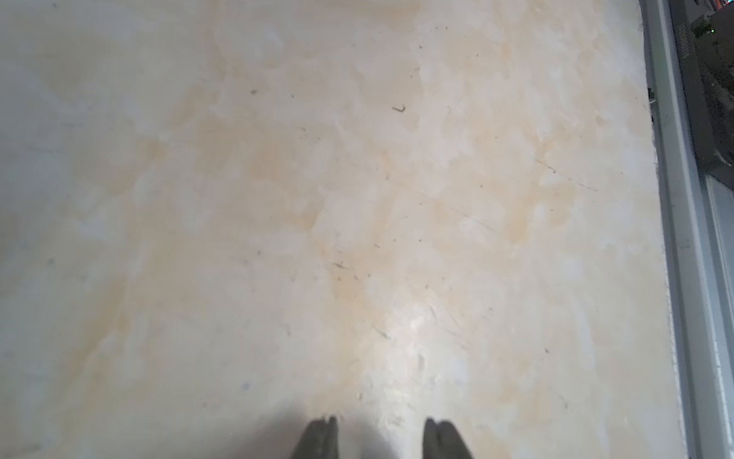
Can you tell if the spot at (606,364) is closer to the camera than the spot at (28,408)?
A. No
B. Yes
Answer:
A. No
What's the spatial distance between the spot at (606,364) and the spot at (487,421)?
A. 0.030 m
B. 0.060 m
Answer:
B. 0.060 m
Please give distance of the spot at (41,68) from the spot at (12,333).
A. 0.219 m
B. 0.059 m
C. 0.091 m
D. 0.142 m
Answer:
B. 0.059 m
What's the range from the camera to the spot at (216,18)?
A. 0.086 m
B. 0.059 m
C. 0.125 m
Answer:
C. 0.125 m
Does the spot at (487,421) fall at a range of less than 0.08 m from the camera?
A. No
B. Yes
Answer:
A. No
Give me the range from the camera to the spot at (41,68).
A. 0.177 m
B. 0.315 m
C. 0.564 m
D. 0.099 m
Answer:
D. 0.099 m
What's the camera's distance to the spot at (12,333)?
A. 0.039 m
B. 0.083 m
Answer:
B. 0.083 m
How far away from the viewer does the spot at (179,196) sit?
A. 0.069 m
B. 0.104 m
Answer:
B. 0.104 m
